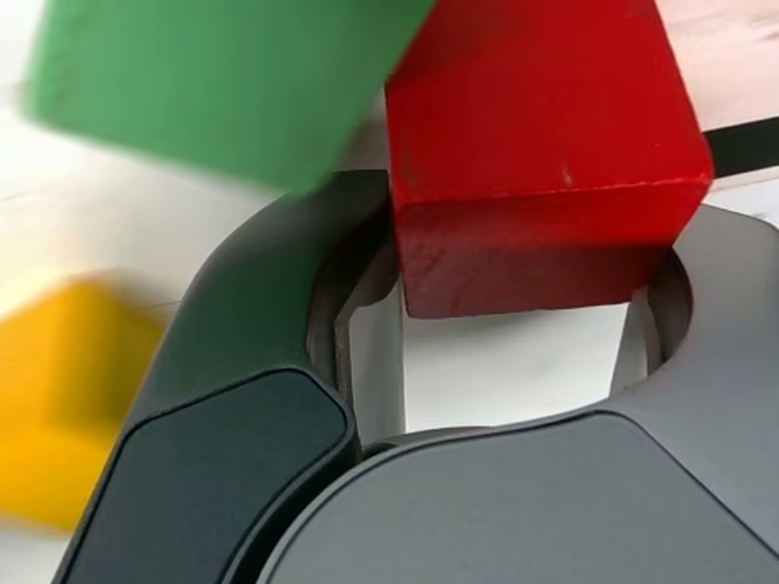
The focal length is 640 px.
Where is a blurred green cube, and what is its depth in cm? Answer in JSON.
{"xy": [212, 20], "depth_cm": 7.6}
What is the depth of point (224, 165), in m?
0.090
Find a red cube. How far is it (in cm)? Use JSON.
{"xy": [539, 137], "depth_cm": 8.2}
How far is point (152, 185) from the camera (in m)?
0.138
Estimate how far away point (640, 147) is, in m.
0.080
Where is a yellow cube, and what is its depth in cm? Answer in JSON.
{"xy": [40, 398], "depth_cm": 13.2}
